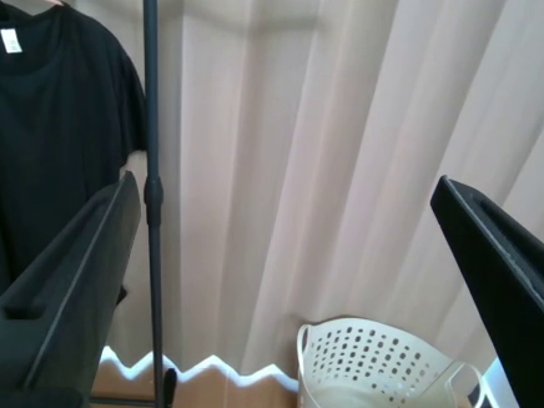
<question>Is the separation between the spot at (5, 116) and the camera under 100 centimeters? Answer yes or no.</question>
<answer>yes</answer>
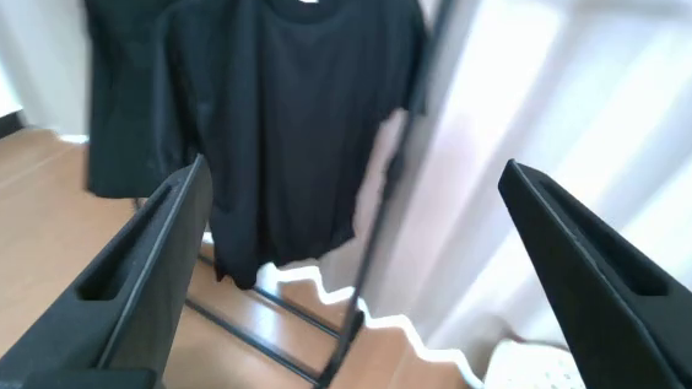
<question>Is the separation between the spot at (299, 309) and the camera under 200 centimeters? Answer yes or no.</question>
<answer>yes</answer>
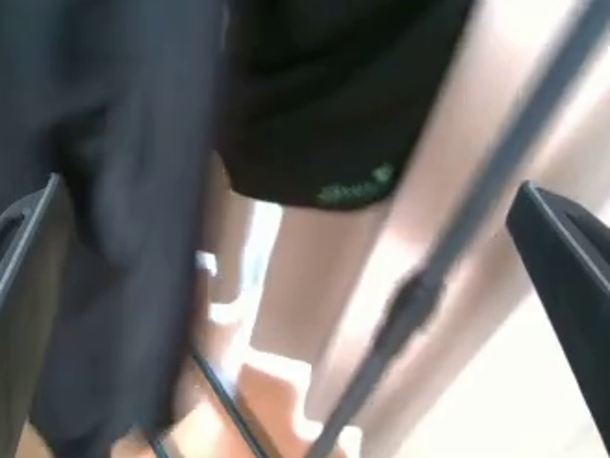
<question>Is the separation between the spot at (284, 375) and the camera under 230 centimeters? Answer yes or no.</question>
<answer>yes</answer>
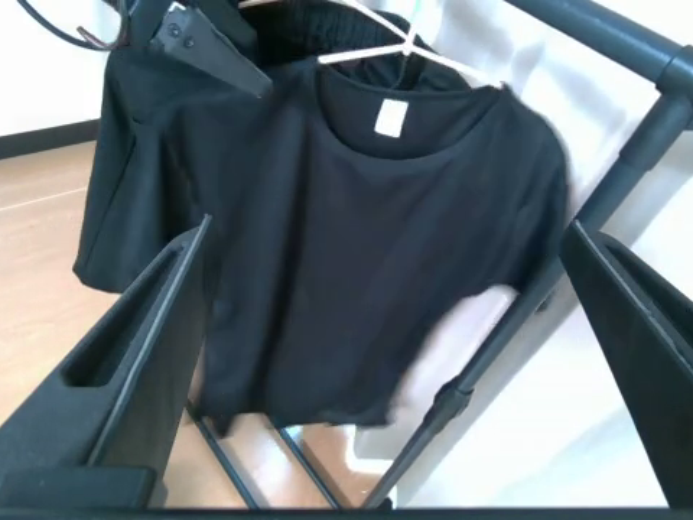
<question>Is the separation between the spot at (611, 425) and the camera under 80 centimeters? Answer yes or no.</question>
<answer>yes</answer>
